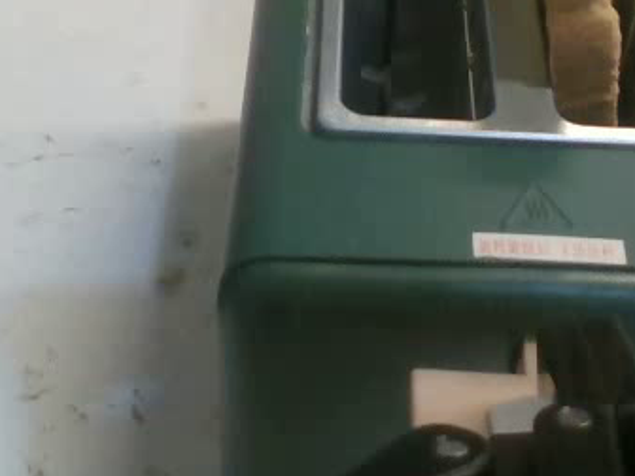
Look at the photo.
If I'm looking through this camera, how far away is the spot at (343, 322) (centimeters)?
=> 22.3 cm
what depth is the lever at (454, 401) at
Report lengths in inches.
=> 8.5 in
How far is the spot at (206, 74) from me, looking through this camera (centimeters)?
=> 49.1 cm
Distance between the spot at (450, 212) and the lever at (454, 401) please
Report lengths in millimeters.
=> 39 mm
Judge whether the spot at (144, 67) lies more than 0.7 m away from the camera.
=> No
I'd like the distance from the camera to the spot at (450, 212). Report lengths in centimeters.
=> 22.9 cm
